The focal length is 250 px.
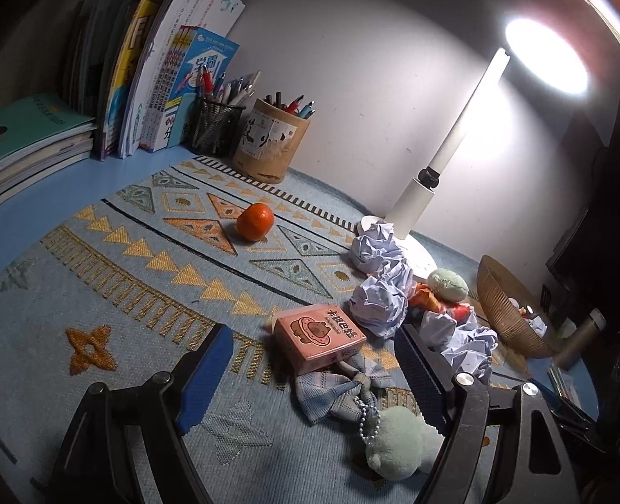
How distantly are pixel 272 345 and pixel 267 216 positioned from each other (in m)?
0.13

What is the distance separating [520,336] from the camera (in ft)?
0.91

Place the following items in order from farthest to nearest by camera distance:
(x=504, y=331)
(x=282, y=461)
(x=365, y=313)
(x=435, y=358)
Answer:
(x=504, y=331) → (x=365, y=313) → (x=282, y=461) → (x=435, y=358)

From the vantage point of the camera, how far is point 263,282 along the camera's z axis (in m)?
0.22

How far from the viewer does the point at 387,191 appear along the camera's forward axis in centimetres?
45.8

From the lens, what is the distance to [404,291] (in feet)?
0.81

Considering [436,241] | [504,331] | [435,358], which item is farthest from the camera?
[436,241]

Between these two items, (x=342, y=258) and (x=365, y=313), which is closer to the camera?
(x=365, y=313)

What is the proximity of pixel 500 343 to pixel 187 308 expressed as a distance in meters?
0.48

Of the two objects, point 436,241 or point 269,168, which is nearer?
point 269,168

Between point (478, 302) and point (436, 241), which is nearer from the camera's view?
point (478, 302)

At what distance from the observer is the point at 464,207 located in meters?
0.44

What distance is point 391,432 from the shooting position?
118mm

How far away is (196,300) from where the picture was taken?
0.17 meters

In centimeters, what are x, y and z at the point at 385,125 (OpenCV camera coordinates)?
(13.5, -22.8, 39.8)

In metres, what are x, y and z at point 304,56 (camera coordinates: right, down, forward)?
(-0.010, -0.351, 0.350)

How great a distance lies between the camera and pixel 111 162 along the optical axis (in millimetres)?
254

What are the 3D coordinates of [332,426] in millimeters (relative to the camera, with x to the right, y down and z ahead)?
(15, 115, 137)

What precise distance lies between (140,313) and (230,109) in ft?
1.18

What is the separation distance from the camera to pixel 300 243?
0.30 metres

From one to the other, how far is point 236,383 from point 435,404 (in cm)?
11.7

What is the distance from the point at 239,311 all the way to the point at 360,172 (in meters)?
0.36

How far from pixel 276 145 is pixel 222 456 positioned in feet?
1.23
